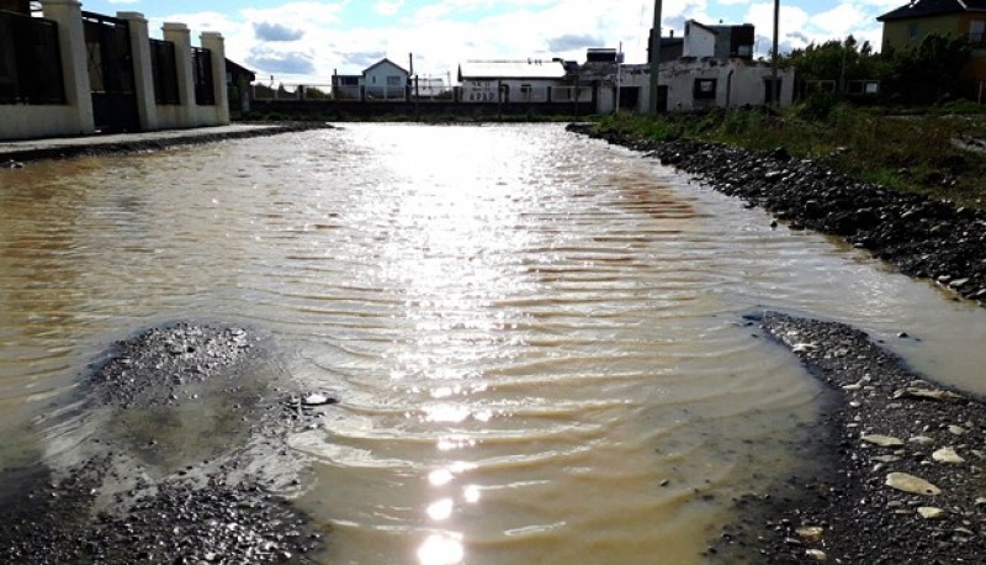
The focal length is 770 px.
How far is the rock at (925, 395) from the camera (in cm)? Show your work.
Edges: (893, 393), (966, 398)
Real size ~ 34.9 cm
Size in pixels = sqrt((966 - 893)**2 + (398 - 393)**2) = 73 px
Depth = focal length * real size / size in pixels = 770 * 34.9 / 73 = 368.1 cm
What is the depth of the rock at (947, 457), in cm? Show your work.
Edges: (931, 456), (963, 459)
Real size ~ 13.2 cm
Size in pixels = sqrt((963 - 931)**2 + (459 - 456)**2) = 32 px
Depth = focal length * real size / size in pixels = 770 * 13.2 / 32 = 317.6 cm
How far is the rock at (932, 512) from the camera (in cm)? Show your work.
Edges: (917, 512), (945, 512)
Real size ~ 9.9 cm
Size in pixels = 945 - 917 = 28 px
Depth = focal length * real size / size in pixels = 770 * 9.9 / 28 = 272.2 cm
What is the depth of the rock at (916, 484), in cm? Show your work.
Edges: (885, 477), (941, 492)
Real size ~ 21.5 cm
Size in pixels = sqrt((941 - 885)**2 + (492 - 477)**2) = 58 px
Depth = focal length * real size / size in pixels = 770 * 21.5 / 58 = 285.4 cm
